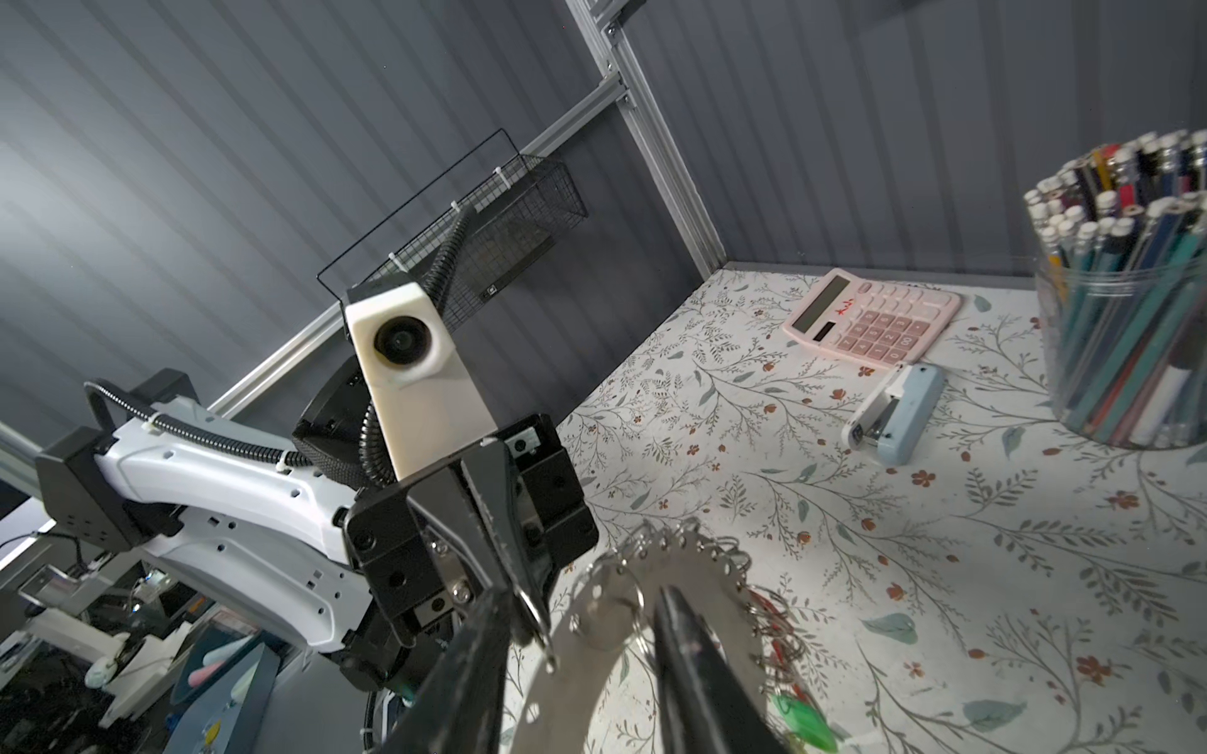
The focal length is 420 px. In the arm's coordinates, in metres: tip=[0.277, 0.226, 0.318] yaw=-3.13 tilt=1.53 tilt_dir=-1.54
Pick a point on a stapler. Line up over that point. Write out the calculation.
Stapler: at (890, 417)
Spot straight below the gripper: below the image
Offset right in the image ≈ 0.179 m
Offset up in the image ≈ 0.268 m
Image right, in the arm's axes = (cos(yaw), sin(yaw)) = (cos(-3.13), sin(-3.13)) = (-1.000, -0.012)
Image up, in the arm's axes = (-sin(yaw), cos(yaw)) = (0.012, -1.000)
Move = offset right × image right + offset up × image up = 0.179 × (-1.000, -0.012) + 0.268 × (0.012, -1.000) = (-0.176, -0.270) m
New position = tip + move = (0.277, 0.226) + (-0.176, -0.270) = (0.101, -0.044) m
Length of the move = √((-0.176)² + (-0.270)²) = 0.322 m
Lined up already (within 0.02 m)? 0.322 ≥ 0.02, so no
